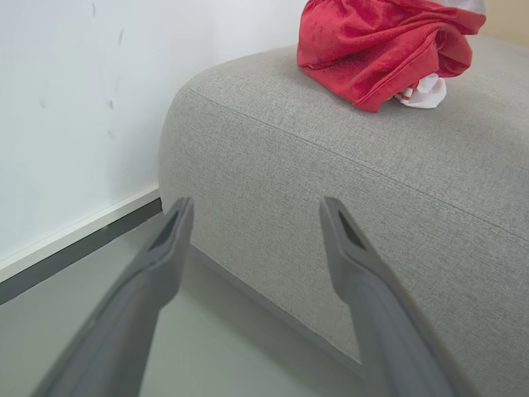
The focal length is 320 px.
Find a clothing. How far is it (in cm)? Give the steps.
Pixel: (392, 15)
Edge pixels: (300, 29), (478, 29)
Span in the image = 478 − 300 = 178 px
True span ≈ 17.7 cm
Distance from the camera = focal length × true span ÷ span in the image = 320 × 17.7 ÷ 178 = 31.8 cm
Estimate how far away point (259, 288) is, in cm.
40.8
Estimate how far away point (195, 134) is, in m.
0.381
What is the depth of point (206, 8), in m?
0.543
